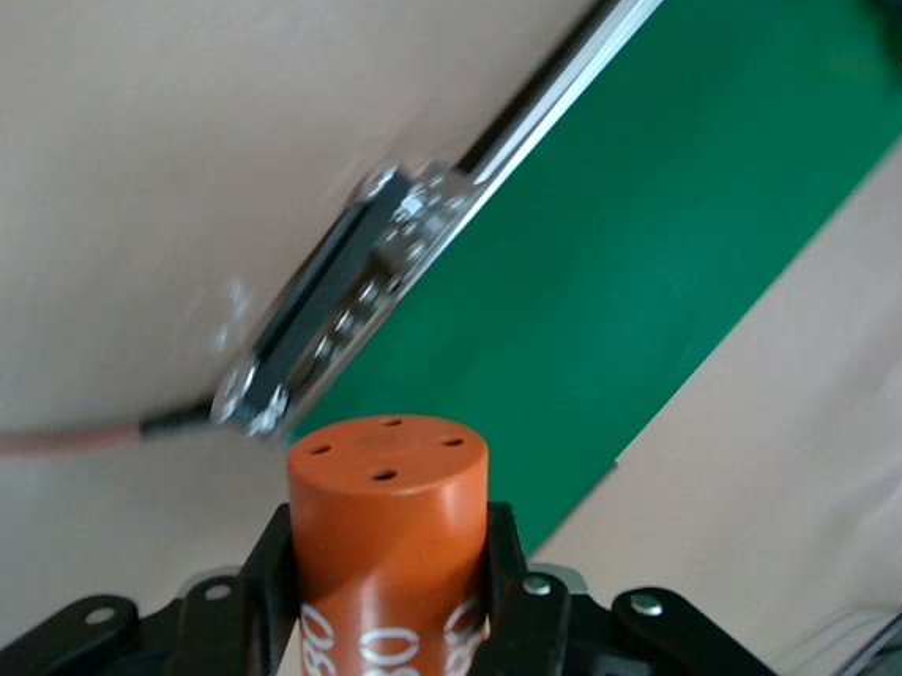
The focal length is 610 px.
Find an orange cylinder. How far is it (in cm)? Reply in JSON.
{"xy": [388, 490], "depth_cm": 11.5}
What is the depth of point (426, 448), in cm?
13.5
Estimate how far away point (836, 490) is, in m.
0.499
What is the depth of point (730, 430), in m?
0.434
